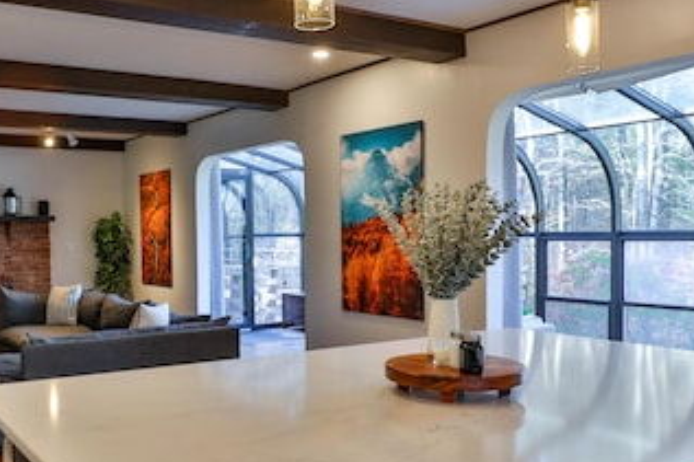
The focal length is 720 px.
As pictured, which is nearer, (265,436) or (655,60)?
(265,436)

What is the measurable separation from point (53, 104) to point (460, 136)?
3.81 meters

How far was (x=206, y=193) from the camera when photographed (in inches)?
297

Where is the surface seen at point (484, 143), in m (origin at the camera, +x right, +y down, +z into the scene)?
(0.80, -0.52, 4.46)

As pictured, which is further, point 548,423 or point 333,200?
point 333,200

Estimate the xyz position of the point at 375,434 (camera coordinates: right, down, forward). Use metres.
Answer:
(0.05, 0.43, 1.52)

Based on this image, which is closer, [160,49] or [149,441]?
[149,441]

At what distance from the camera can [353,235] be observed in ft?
17.6

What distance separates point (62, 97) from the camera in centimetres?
605

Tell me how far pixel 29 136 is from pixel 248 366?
23.1ft

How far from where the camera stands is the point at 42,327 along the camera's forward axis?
277 inches

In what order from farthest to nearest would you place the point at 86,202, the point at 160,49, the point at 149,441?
the point at 86,202
the point at 160,49
the point at 149,441

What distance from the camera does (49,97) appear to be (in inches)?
237

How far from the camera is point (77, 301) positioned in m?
7.05

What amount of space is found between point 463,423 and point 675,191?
18.4 feet

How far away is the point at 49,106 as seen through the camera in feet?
21.0

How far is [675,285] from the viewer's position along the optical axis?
6.58m

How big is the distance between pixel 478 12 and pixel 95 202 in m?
6.09

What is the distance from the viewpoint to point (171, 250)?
7.82 meters

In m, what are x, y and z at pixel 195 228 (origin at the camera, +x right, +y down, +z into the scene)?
(-1.60, -0.02, 7.44)

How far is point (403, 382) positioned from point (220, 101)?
167 inches

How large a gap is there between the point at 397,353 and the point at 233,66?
129 inches

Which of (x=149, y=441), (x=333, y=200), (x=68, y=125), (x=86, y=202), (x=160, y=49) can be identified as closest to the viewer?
(x=149, y=441)
